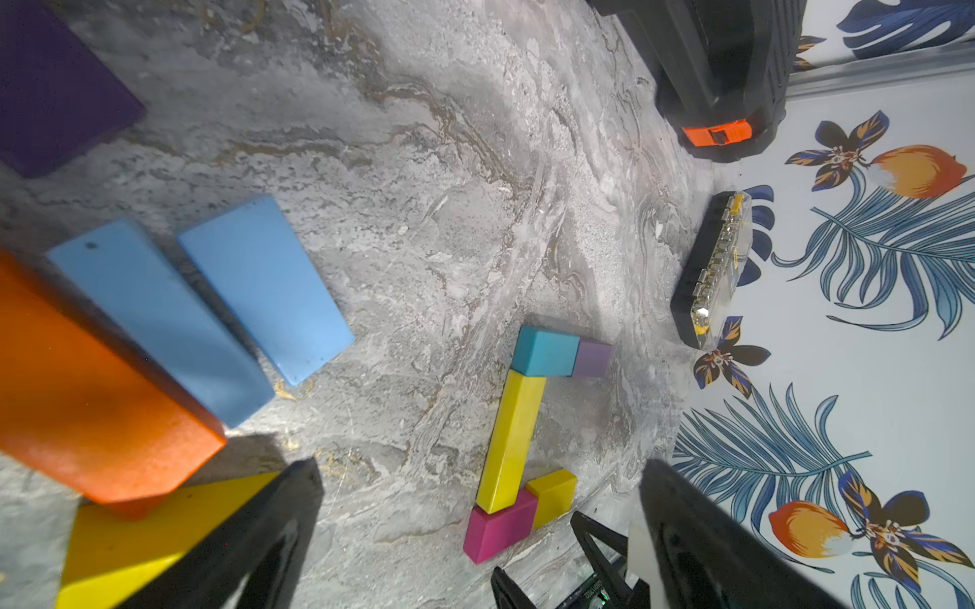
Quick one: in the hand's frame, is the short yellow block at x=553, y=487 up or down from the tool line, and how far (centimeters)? Shift 17.6 cm down.
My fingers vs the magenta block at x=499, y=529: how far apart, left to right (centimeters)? 1.3 cm to the right or so.
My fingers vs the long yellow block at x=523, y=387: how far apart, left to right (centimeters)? 2.9 cm to the right or so.
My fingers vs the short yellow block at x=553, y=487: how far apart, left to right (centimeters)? 6.1 cm to the right or so.
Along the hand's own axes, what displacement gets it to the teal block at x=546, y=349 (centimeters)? It's 4.6 cm to the right, 5.4 cm down and 13.1 cm forward in the gripper's frame.
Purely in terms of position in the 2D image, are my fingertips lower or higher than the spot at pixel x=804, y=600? The fingertips are higher in the 2D image.
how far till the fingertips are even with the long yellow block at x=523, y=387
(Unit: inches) Roughly 4.4 in ahead of the tips.
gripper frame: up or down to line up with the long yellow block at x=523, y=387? It's down.
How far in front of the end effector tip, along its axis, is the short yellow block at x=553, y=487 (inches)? It's 4.7 in.
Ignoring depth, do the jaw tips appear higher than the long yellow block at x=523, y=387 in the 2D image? No.
